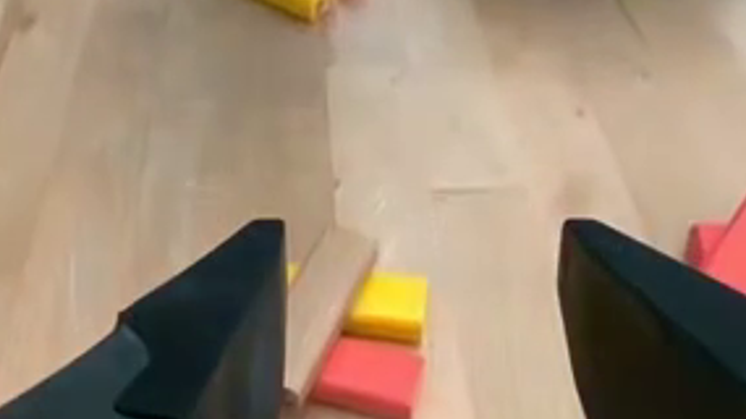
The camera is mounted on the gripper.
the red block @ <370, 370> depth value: 320 mm
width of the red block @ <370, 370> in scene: 36 mm
